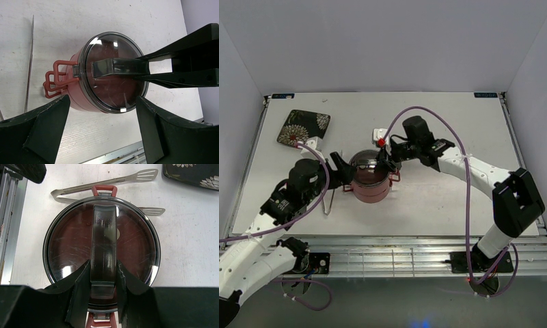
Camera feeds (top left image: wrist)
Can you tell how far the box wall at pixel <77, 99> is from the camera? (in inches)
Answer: ~9.7 inches.
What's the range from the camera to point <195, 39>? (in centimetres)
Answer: ~16.8 centimetres.
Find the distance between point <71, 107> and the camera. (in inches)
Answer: ~12.9 inches.
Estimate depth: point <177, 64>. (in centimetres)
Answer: ~22.7 centimetres.
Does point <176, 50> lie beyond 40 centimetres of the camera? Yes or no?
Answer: No.
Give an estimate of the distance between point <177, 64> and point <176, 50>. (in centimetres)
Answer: ~4.9 centimetres.
